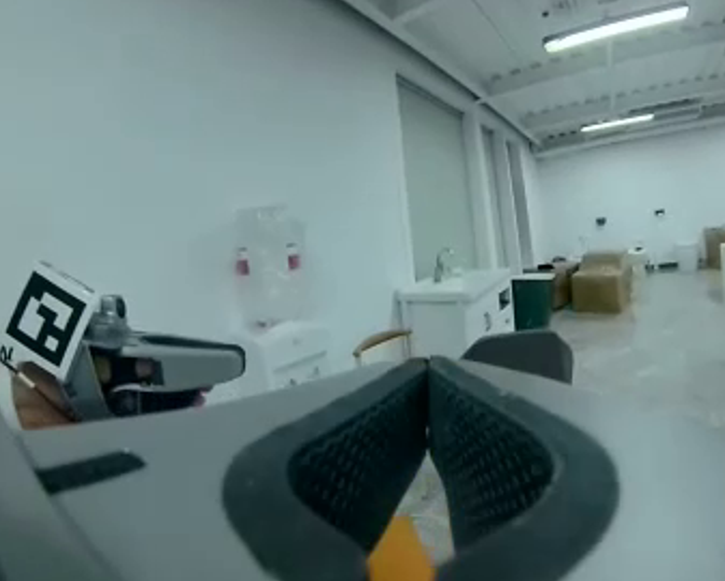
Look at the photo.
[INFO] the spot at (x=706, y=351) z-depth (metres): 1.7
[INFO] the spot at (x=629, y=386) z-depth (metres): 1.7
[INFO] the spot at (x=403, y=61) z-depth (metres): 2.1
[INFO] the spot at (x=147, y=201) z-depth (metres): 1.1
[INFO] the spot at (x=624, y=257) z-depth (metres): 3.2
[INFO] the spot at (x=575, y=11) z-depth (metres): 1.6
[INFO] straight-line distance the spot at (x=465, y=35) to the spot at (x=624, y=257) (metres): 3.2
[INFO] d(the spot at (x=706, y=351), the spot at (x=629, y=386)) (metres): 0.8
